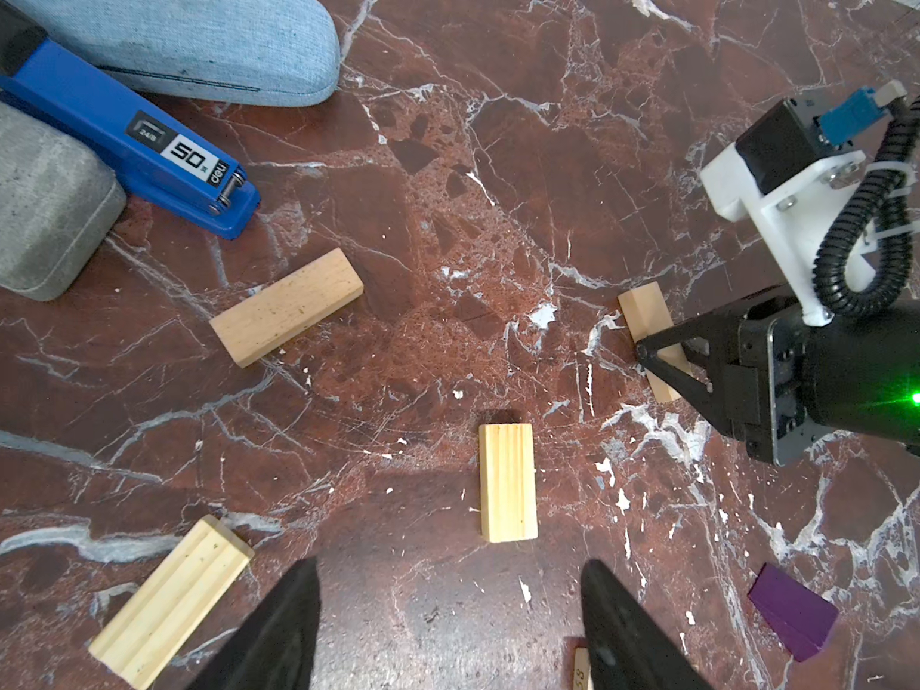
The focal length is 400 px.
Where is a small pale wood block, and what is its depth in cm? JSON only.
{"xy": [160, 615], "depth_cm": 17.6}
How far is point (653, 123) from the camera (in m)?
0.329
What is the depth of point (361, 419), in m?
0.226
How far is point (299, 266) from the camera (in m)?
0.232
